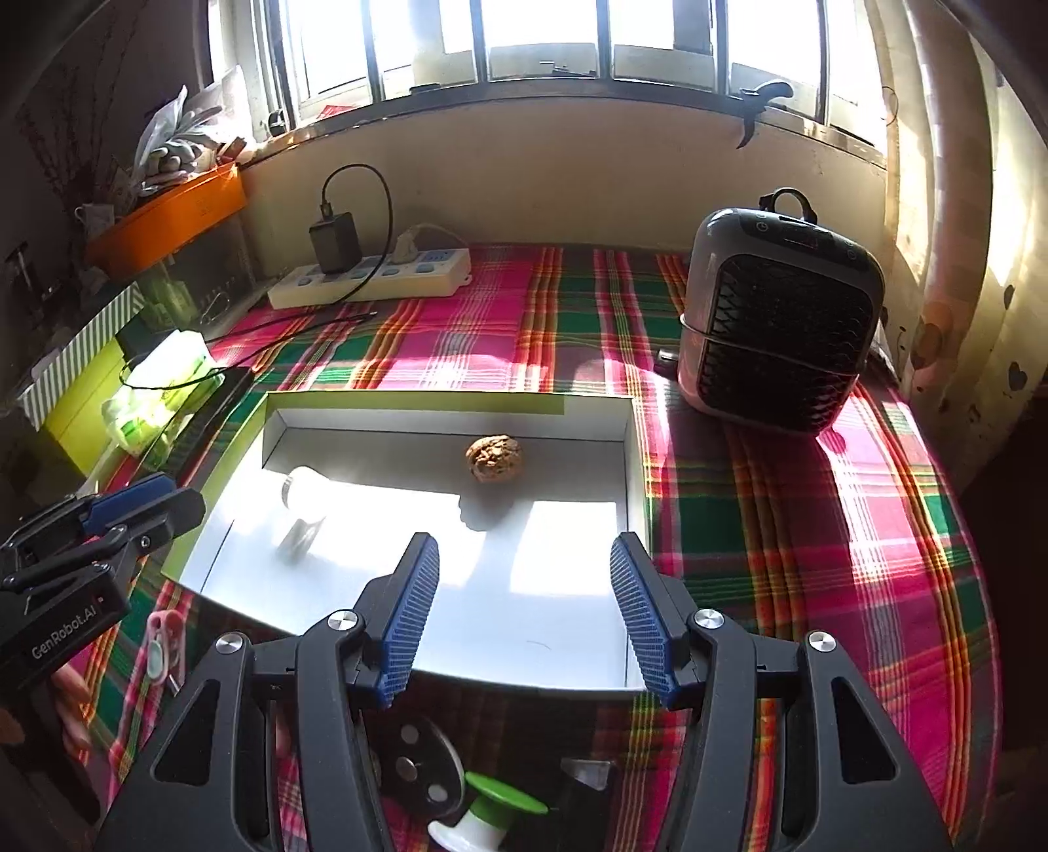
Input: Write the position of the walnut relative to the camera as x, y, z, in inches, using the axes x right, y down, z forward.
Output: -0.5, 0.3, 8.0
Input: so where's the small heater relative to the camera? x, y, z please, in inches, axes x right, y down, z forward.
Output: 5.3, -2.5, 6.7
